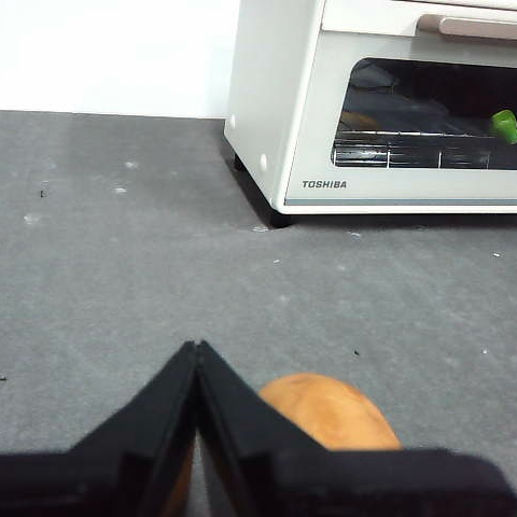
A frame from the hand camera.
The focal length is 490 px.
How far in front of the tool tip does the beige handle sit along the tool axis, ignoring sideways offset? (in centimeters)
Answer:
Approximately 27.7 cm
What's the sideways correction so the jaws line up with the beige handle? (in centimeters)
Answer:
Right: 17.8 cm
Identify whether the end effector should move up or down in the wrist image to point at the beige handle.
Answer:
Up
